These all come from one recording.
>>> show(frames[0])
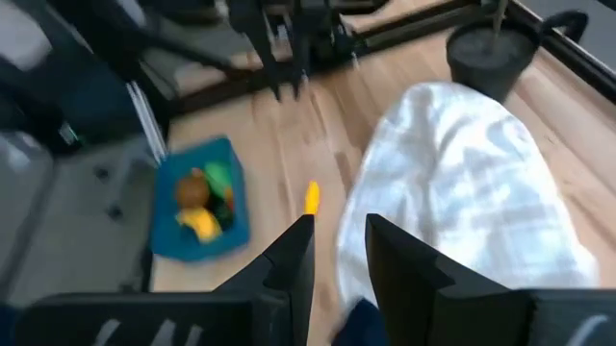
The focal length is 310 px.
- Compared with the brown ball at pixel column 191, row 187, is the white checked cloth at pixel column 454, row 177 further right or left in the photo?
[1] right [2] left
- 1
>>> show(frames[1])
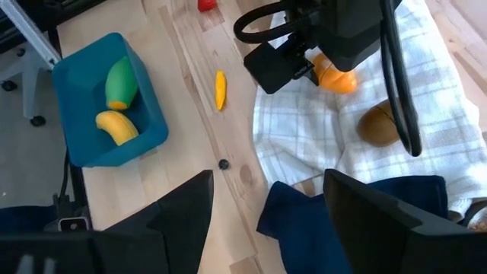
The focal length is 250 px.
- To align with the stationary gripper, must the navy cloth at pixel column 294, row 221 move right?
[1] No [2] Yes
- 1
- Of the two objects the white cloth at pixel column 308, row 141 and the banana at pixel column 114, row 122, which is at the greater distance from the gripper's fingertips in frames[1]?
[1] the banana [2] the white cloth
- 1
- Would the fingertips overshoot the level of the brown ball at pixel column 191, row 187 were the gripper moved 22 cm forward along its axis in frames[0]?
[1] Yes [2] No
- 2
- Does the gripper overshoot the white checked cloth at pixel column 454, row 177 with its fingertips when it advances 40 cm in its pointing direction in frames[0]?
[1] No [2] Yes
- 2
